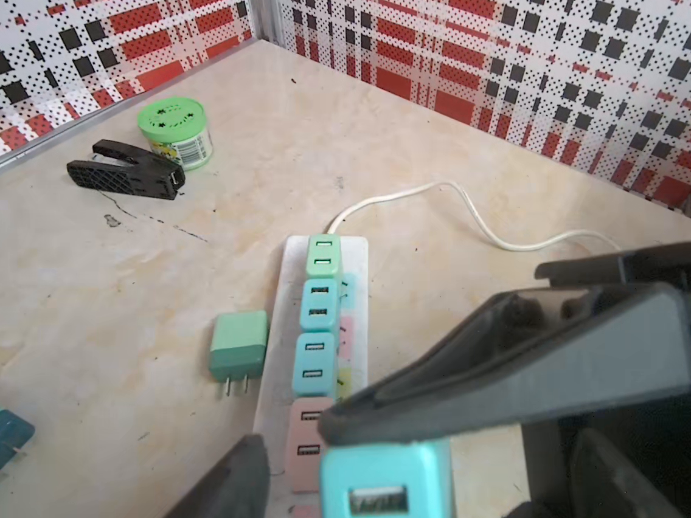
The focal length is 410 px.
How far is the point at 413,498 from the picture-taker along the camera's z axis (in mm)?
83

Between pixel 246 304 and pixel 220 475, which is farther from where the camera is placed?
pixel 246 304

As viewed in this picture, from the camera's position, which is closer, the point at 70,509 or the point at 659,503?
the point at 659,503

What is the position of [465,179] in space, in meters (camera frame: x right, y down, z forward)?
(0.153, -0.095, 0.494)

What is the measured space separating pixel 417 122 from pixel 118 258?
15.14 inches

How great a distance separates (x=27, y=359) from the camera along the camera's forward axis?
38.4 cm

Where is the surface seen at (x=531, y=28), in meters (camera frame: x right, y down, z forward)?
(0.247, -0.286, 0.489)

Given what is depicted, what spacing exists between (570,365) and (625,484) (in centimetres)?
2.1

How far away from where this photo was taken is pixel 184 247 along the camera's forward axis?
1.460ft

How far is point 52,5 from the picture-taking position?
53.2 centimetres

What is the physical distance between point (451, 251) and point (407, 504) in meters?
0.36

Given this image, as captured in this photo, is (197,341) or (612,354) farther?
(197,341)

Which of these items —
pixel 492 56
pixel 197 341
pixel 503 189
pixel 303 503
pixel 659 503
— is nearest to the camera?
pixel 659 503

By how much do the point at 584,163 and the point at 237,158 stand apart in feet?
1.61

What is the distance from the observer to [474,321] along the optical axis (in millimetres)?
122

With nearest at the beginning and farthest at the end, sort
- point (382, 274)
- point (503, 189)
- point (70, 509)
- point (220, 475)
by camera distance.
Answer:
point (220, 475), point (70, 509), point (382, 274), point (503, 189)

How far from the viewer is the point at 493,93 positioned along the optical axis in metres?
0.58

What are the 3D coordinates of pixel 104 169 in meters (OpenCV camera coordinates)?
(-0.242, -0.090, 0.472)

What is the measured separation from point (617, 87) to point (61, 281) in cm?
64.8

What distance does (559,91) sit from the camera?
51.8 cm

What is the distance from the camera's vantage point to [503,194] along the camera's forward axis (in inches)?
18.74

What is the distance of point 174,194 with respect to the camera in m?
0.48

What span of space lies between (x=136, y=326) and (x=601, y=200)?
51.5 centimetres
